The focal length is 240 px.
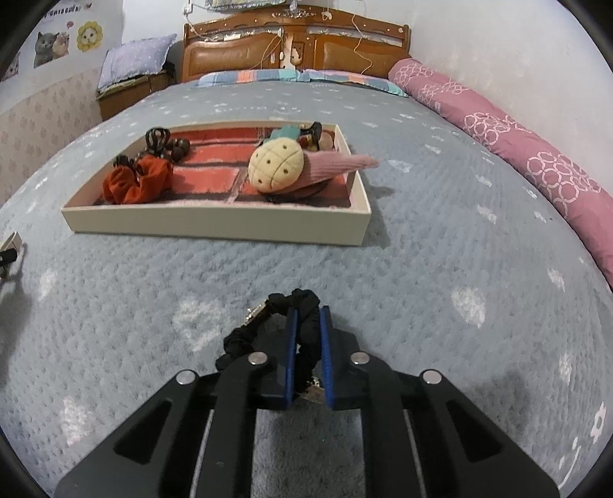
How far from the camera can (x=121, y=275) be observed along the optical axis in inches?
5.89

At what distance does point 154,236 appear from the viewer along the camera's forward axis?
0.18m

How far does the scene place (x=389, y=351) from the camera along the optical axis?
0.424 ft

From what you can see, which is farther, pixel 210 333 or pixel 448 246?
pixel 448 246

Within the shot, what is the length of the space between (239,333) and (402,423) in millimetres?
89

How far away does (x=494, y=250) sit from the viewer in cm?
19.7

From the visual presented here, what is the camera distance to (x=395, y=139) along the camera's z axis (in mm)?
405

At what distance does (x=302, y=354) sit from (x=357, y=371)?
0.03m

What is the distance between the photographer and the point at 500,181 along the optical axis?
0.34m

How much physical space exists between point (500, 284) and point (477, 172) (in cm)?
29.7

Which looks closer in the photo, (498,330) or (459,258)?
(498,330)

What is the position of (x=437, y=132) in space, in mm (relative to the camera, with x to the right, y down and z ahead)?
(360, -330, 522)

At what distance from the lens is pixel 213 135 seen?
0.33m

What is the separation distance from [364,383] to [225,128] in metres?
0.39

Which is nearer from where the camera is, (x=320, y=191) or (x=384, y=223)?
(x=384, y=223)

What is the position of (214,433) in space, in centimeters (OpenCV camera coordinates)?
(-2.3, 4.4, 4.1)

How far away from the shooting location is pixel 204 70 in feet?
4.07
